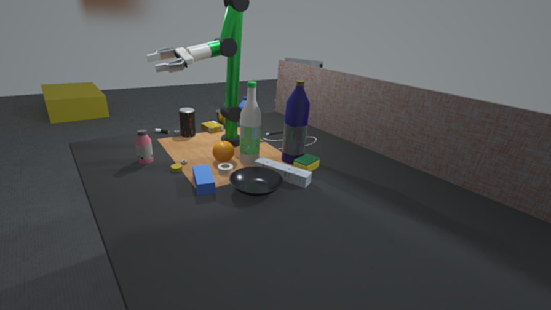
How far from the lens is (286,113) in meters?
1.04

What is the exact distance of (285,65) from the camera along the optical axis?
1.61m

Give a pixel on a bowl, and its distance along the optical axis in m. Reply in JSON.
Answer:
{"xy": [256, 181], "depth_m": 0.952}

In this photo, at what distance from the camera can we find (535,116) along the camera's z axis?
828 mm

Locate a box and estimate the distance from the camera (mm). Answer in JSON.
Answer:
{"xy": [203, 179], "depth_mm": 868}

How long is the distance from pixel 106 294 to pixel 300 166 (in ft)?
3.48

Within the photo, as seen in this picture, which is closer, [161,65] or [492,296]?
[492,296]

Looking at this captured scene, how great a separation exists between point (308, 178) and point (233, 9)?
65.3 cm

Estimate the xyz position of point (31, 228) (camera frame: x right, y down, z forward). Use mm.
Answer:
(-1397, 421, 1622)

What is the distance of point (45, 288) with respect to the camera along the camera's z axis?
127.8 centimetres

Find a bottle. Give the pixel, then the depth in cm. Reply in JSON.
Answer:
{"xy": [144, 147], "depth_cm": 99.6}

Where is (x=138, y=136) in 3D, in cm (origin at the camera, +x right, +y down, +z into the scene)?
(-47.8, -6.6, 98.9)

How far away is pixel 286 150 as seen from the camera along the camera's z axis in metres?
1.08

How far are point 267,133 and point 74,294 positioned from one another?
1.13 m

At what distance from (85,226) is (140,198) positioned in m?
1.15

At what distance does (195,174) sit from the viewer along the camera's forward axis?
2.938ft

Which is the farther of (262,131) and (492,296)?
(262,131)

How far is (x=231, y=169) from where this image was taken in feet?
3.27

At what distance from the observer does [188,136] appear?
1.27 m

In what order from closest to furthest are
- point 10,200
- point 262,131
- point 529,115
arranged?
point 529,115 → point 262,131 → point 10,200
